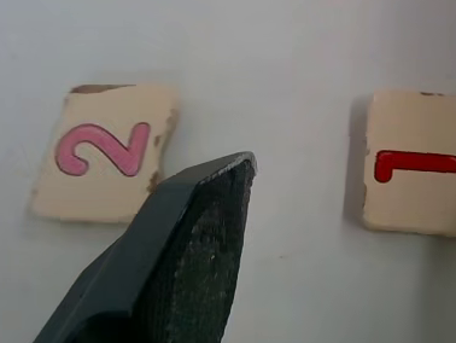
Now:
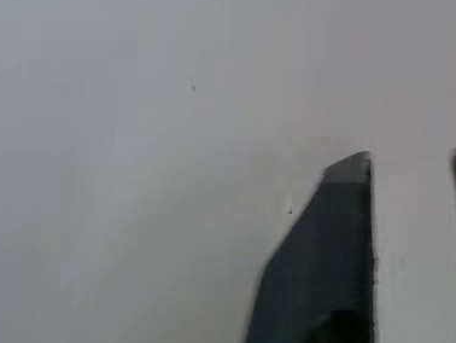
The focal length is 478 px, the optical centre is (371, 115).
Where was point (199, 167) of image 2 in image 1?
out of view
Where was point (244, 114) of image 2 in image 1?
out of view
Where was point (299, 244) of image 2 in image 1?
on the gripper
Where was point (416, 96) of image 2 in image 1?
out of view
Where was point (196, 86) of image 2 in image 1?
out of view
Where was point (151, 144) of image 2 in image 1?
out of view
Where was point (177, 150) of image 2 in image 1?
out of view
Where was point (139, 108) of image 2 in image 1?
out of view
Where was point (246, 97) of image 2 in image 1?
out of view
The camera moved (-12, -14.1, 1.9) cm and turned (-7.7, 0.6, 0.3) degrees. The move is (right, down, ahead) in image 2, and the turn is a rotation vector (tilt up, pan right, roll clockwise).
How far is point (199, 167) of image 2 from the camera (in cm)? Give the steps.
Same point in image 1: out of view, so can't triangulate
Estimated depth ≈ 13.5 cm
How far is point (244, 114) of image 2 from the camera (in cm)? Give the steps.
Same point in image 1: out of view, so can't triangulate
Estimated depth ≈ 14.1 cm
